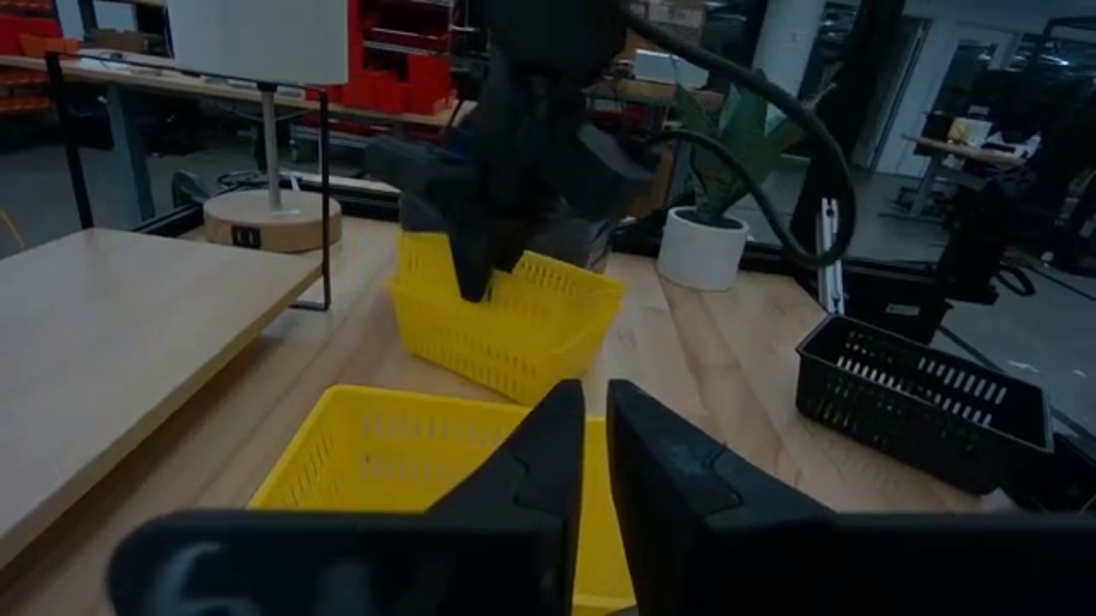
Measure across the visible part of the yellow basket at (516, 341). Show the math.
Actual span ≈ 16.2 cm
Edge pixels: (392, 282), (597, 350)
Apparent span = √((597 − 392)² + (350 − 282)²) = 216 px
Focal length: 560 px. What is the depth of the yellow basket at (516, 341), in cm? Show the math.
Depth = focal length × actual span ÷ apparent span = 560 × 16.2 ÷ 216 = 42.0 cm
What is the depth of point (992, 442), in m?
0.35
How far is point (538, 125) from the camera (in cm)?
30.7
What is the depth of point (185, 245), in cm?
46.7
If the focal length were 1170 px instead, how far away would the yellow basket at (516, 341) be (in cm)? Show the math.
Depth = focal length × actual span ÷ apparent span = 1170 × 16.2 ÷ 216 = 87.8 cm
